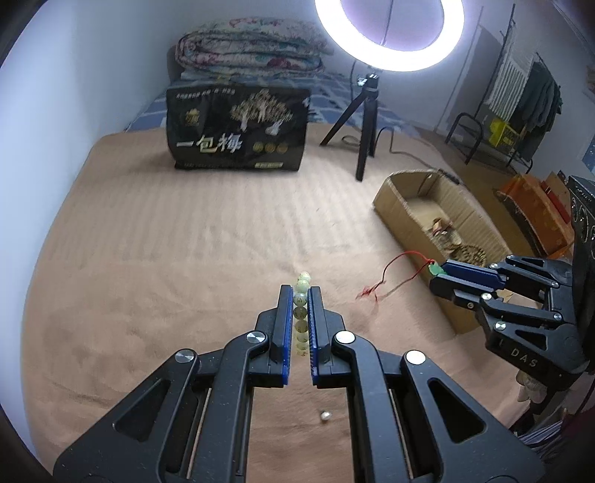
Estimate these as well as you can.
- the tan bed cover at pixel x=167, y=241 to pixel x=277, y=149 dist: 8.9 inches.
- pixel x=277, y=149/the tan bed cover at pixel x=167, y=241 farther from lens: Pixel x=277, y=149.
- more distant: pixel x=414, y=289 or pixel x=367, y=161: Pixel x=367, y=161.
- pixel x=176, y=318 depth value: 8.3 inches.
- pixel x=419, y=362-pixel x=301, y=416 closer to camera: Pixel x=419, y=362.
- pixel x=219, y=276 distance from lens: 10.0 inches.
